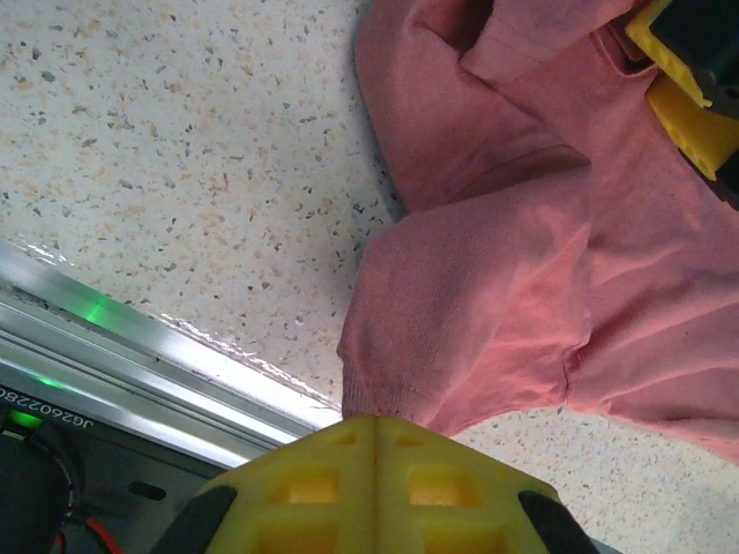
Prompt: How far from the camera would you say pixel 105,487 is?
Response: 18.9 cm

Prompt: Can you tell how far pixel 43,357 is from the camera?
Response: 17.9 cm

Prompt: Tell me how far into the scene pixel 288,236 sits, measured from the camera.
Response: 19.3 cm

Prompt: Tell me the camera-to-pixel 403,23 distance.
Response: 16.6 cm

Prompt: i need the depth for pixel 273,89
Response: 17.6 cm

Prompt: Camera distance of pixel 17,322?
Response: 17.4 cm

